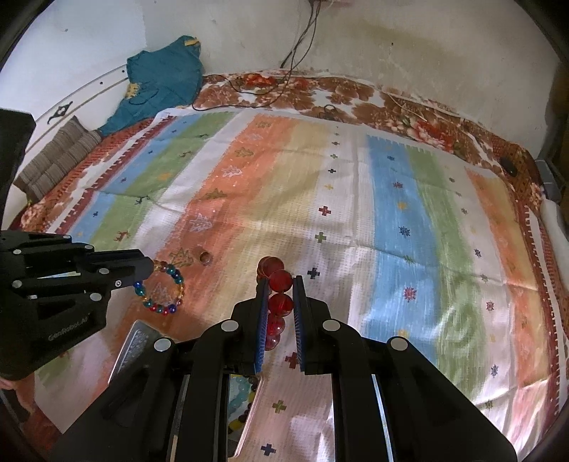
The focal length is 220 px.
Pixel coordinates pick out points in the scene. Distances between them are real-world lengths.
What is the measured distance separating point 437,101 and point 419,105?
5.18 inches

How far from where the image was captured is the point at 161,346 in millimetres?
62

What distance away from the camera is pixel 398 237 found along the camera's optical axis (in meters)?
0.321

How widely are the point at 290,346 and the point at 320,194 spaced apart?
251mm

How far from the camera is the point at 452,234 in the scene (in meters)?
0.329

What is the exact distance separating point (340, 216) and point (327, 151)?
0.652ft

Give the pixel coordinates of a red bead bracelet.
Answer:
(280, 304)

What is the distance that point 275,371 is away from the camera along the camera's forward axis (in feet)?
0.683

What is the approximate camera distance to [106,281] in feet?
0.304

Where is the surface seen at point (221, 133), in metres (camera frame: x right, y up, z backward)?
(-0.160, 0.254, -0.506)

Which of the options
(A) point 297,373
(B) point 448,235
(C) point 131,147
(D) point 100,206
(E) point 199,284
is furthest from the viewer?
(C) point 131,147

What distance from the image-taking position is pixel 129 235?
312mm

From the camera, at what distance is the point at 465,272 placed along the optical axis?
0.911 ft

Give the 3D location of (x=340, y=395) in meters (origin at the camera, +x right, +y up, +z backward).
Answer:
(0.016, -0.046, -0.048)

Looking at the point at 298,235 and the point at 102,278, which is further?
the point at 298,235

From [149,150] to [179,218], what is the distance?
0.309 m

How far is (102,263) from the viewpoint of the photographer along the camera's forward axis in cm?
10.4

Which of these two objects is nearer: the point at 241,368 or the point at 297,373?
the point at 241,368
